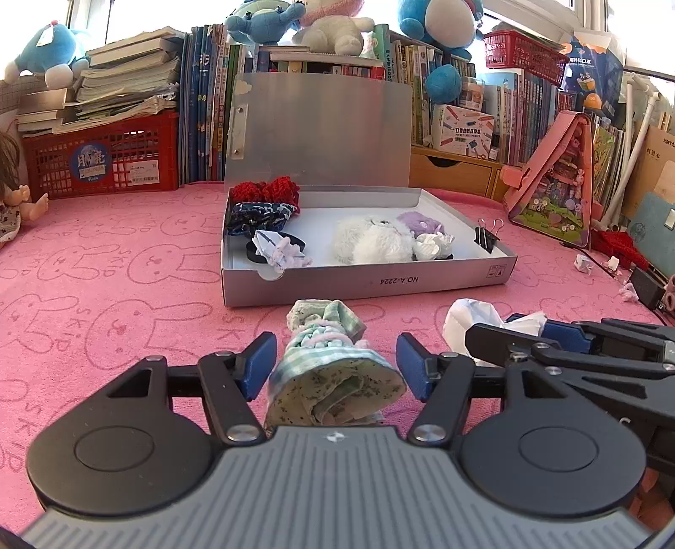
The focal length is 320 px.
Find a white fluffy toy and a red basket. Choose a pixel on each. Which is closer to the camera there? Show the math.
White fluffy toy: at (362, 241), depth ≈ 29.6 cm
Red basket: at (507, 48), depth ≈ 50.9 cm
Compare the depths: 29.6 < 50.9
Answer: white fluffy toy
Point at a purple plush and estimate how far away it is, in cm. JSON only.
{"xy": [416, 221], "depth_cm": 34.4}
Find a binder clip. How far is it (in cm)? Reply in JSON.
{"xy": [486, 239], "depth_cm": 35.1}
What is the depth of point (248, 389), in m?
0.09
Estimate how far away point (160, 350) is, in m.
0.19
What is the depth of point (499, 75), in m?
0.55
